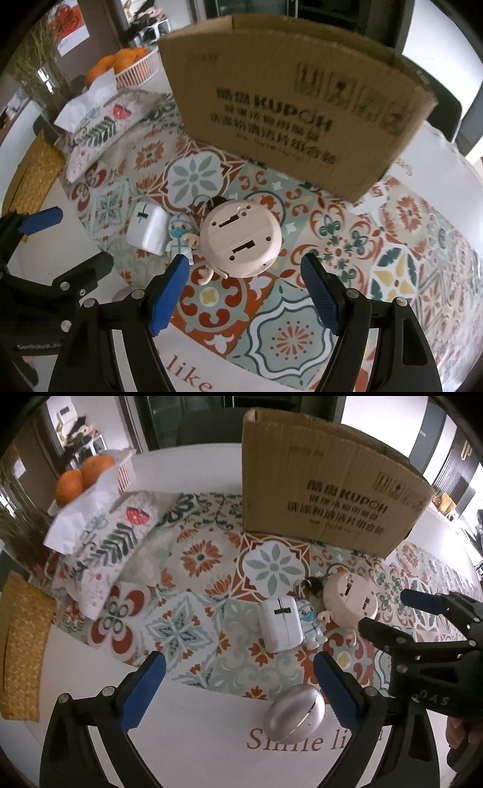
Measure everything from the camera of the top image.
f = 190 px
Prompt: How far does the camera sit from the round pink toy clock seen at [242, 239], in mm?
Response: 150 mm

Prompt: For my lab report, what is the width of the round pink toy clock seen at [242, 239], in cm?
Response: 7.2 cm

